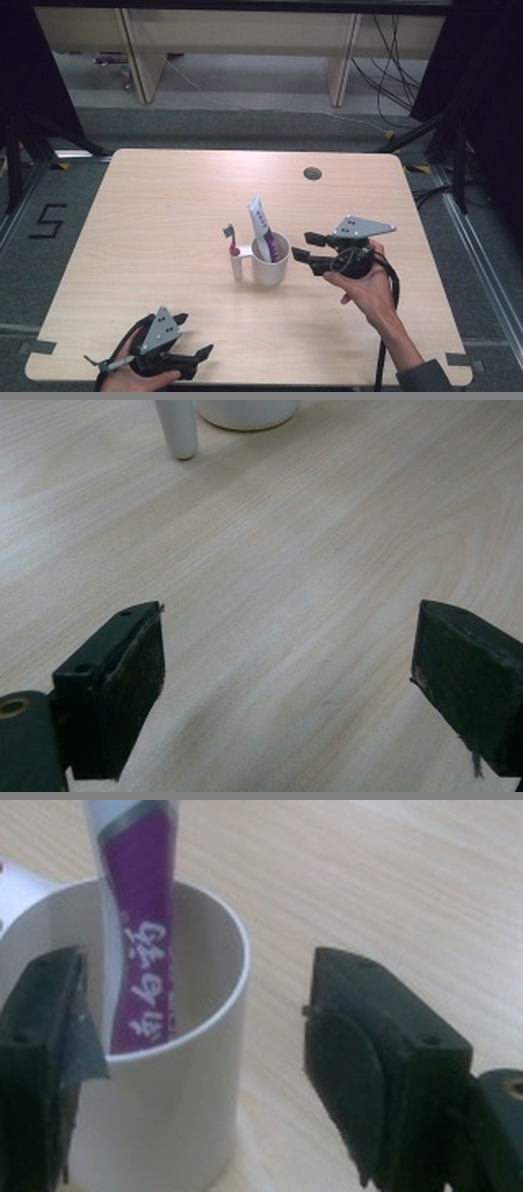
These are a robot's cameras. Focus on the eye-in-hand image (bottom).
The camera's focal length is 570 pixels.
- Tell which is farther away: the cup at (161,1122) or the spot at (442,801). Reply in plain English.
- The spot at (442,801) is further.
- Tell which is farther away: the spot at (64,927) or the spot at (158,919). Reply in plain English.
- The spot at (64,927) is further.
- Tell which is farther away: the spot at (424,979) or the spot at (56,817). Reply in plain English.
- The spot at (56,817) is further.
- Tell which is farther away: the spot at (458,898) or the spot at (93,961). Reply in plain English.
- The spot at (458,898) is further.
